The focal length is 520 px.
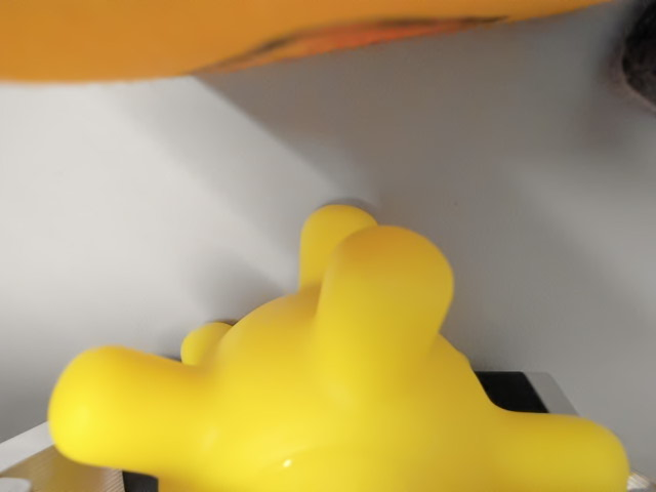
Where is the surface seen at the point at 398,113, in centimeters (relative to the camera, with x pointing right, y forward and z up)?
(1.1, 9.4, 2.4)

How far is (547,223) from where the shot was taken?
0.326 ft

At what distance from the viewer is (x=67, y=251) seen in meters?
0.101

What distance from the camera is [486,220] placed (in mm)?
99

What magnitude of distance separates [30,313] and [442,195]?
84mm

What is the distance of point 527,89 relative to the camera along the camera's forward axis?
0.304ft

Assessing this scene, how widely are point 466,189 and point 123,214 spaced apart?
0.213ft

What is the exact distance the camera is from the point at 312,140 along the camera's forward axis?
0.095 m

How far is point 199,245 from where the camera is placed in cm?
10.1

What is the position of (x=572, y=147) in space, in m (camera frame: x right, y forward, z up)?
(0.043, 0.095, 0.018)

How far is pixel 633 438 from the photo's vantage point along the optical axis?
0.367 feet

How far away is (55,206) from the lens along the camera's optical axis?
9.8cm

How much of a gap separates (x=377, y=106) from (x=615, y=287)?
59mm

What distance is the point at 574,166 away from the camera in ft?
0.316

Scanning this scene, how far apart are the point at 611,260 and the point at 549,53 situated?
0.134 ft

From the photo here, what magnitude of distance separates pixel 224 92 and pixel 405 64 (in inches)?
1.27

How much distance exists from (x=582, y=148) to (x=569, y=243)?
18 millimetres

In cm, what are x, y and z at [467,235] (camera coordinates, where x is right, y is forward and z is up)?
(2.5, 10.0, 0.2)
